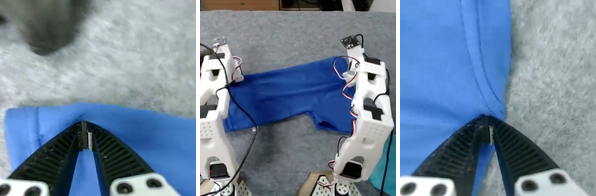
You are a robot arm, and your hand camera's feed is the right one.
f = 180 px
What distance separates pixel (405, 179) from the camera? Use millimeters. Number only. 76
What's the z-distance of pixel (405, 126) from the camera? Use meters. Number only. 0.119
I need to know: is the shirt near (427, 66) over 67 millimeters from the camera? Yes
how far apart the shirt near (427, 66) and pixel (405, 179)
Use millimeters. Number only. 64
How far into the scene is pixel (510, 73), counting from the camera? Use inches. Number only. 4.6
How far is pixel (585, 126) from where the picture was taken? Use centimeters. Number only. 13.2
